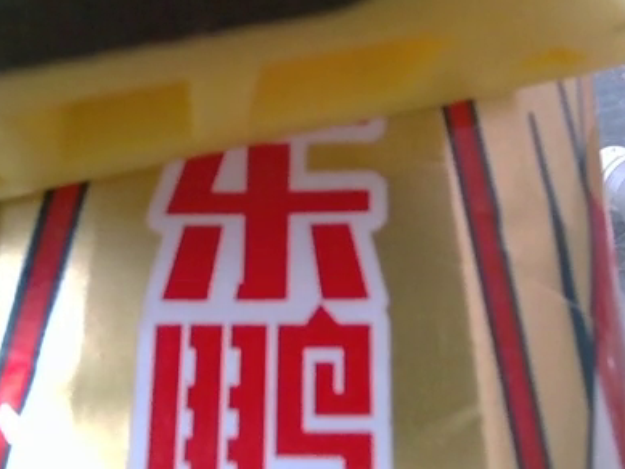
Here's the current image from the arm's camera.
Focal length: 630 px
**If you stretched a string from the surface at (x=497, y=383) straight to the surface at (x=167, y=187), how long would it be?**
roughly 31 mm

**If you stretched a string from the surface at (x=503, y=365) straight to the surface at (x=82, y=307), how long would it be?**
roughly 34 mm

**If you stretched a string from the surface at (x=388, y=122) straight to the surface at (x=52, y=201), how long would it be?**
roughly 29 mm

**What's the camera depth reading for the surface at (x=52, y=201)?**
52 mm or so.

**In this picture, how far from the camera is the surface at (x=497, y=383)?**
It's roughly 50 mm from the lens.

